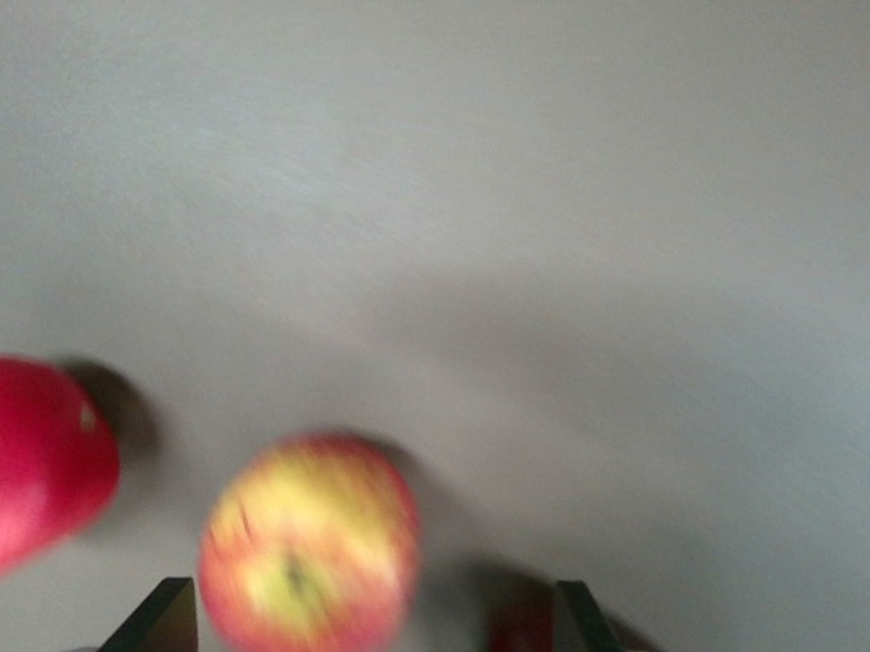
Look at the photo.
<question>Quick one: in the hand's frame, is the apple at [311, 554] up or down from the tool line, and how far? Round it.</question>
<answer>Up: 1 centimetre</answer>
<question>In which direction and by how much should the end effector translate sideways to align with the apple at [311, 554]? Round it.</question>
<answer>Left: 2 centimetres</answer>
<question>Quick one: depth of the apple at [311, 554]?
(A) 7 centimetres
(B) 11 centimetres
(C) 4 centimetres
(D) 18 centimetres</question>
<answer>D</answer>
